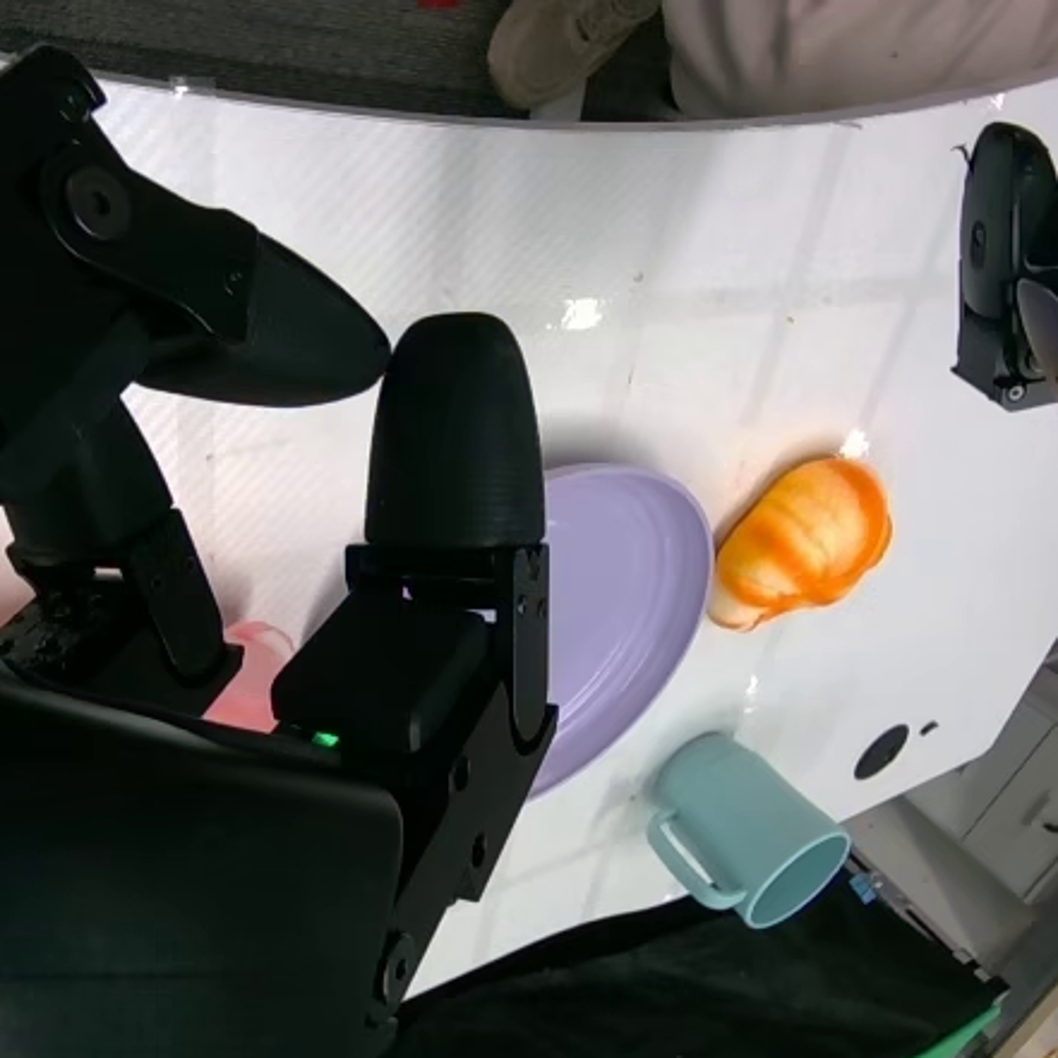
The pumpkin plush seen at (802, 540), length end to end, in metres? 0.108
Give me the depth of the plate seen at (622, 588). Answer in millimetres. 457
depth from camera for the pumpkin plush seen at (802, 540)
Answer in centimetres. 45.6
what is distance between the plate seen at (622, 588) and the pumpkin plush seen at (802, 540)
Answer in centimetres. 9.0
